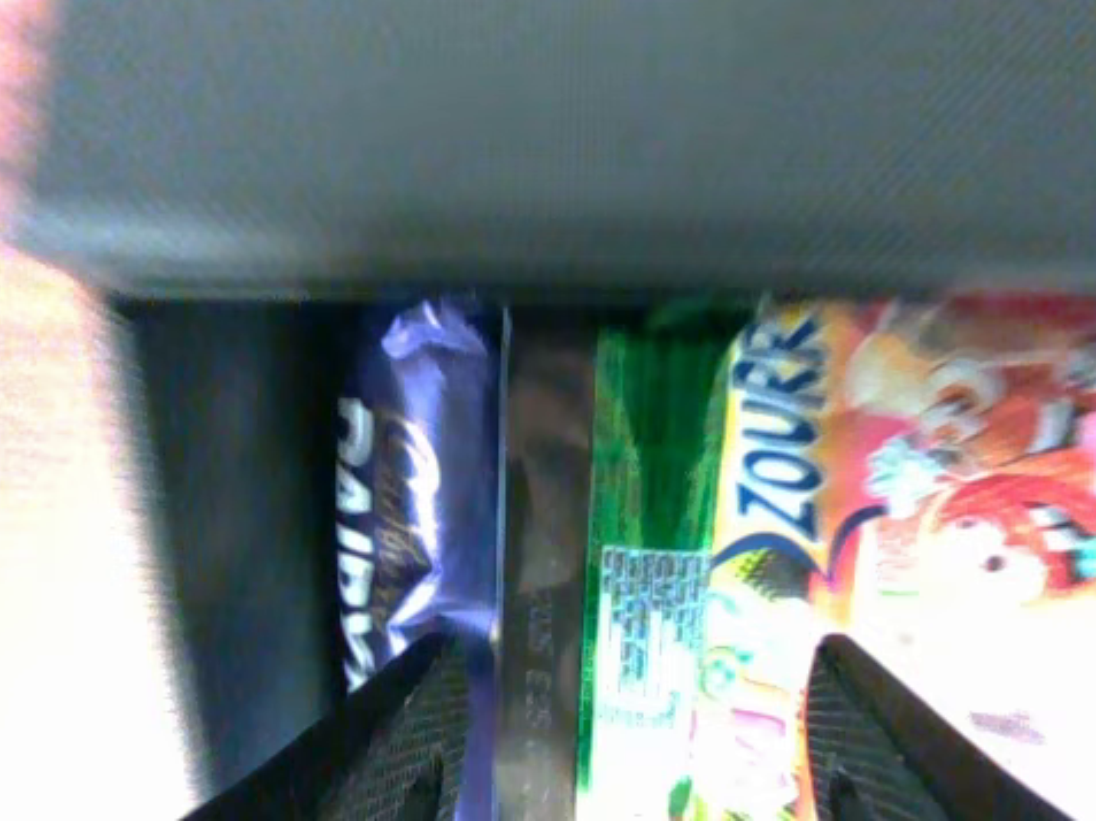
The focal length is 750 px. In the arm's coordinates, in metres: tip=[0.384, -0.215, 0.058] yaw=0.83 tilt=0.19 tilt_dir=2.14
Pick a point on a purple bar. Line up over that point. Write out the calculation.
Purple bar: pixel (407, 500)
Going straight down, the gripper lands at: (621, 626)
Gap right in the picture ~ -0.029 m
Gap up in the picture ~ 0.018 m
Picture right, in the arm's axes = (cos(yaw), sin(yaw)) = (cos(0.83), sin(0.83)) = (0.675, 0.738)
Picture up, in the arm's axes = (-sin(yaw), cos(yaw)) = (-0.738, 0.675)
Move = gap right * picture right + gap up * picture up = -0.029 * (0.675, 0.738) + 0.018 * (-0.738, 0.675) = (-0.033, -0.009) m
Target = tip + move = (0.384, -0.215) + (-0.033, -0.009) = (0.351, -0.224) m
Distance to move = sqrt((-0.033)**2 + (-0.009)**2) = 0.034 m
Lined up before moving (within 0.02 m)? 0.034 >= 0.02, so no
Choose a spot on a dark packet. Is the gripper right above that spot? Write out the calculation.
Dark packet: pixel (541, 566)
Going straight down, the gripper lands at: (621, 626)
Gap right in the picture ~ -0.011 m
Gap up in the picture ~ 0.010 m
Picture right, in the arm's axes = (cos(yaw), sin(yaw)) = (cos(0.83), sin(0.83)) = (0.675, 0.738)
Picture up, in the arm's axes = (-sin(yaw), cos(yaw)) = (-0.738, 0.675)
Move = gap right * picture right + gap up * picture up = -0.011 * (0.675, 0.738) + 0.010 * (-0.738, 0.675) = (-0.015, -0.001) m
Target = tip + move = (0.384, -0.215) + (-0.015, -0.001) = (0.369, -0.216) m
Distance to move = sqrt((-0.015)**2 + (-0.001)**2) = 0.015 m
Lined up (within 0.02 m)? 0.015 < 0.02, so yes
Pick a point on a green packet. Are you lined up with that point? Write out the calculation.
Green packet: pixel (660, 566)
Going straight down, the gripper lands at: (621, 626)
Gap right in the picture ~ 0.006 m
Gap up in the picture ~ 0.008 m
Picture right, in the arm's axes = (cos(yaw), sin(yaw)) = (cos(0.83), sin(0.83)) = (0.675, 0.738)
Picture up, in the arm's axes = (-sin(yaw), cos(yaw)) = (-0.738, 0.675)
Move = gap right * picture right + gap up * picture up = 0.006 * (0.675, 0.738) + 0.008 * (-0.738, 0.675) = (-0.002, 0.010) m
Target = tip + move = (0.384, -0.215) + (-0.002, 0.010) = (0.382, -0.205) m
Distance to move = sqrt((-0.002)**2 + 0.010**2) = 0.010 m
Lined up (within 0.02 m)? 0.010 < 0.02, so yes
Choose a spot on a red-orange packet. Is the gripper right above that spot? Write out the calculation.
Red-orange packet: pixel (1039, 523)
Going straight down, the gripper lands at: (621, 626)
Gap right in the picture ~ 0.058 m
Gap up in the picture ~ 0.017 m
Picture right, in the arm's axes = (cos(yaw), sin(yaw)) = (cos(0.83), sin(0.83)) = (0.675, 0.738)
Picture up, in the arm's axes = (-sin(yaw), cos(yaw)) = (-0.738, 0.675)
Move = gap right * picture right + gap up * picture up = 0.058 * (0.675, 0.738) + 0.017 * (-0.738, 0.675) = (0.027, 0.054) m
Target = tip + move = (0.384, -0.215) + (0.027, 0.054) = (0.411, -0.161) m
Distance to move = sqrt(0.027**2 + 0.054**2) = 0.060 m
Lined up (within 0.02 m)? 0.060 >= 0.02, so no
